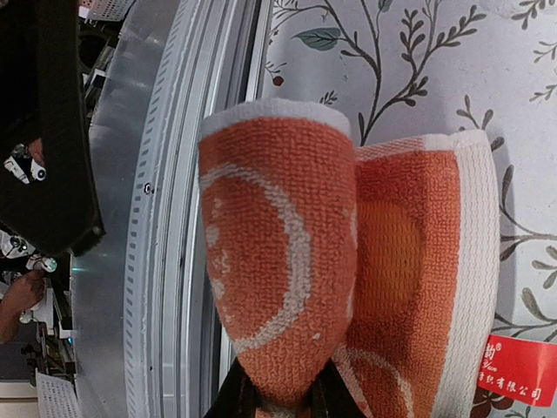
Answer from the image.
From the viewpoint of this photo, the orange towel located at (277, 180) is 3in away.
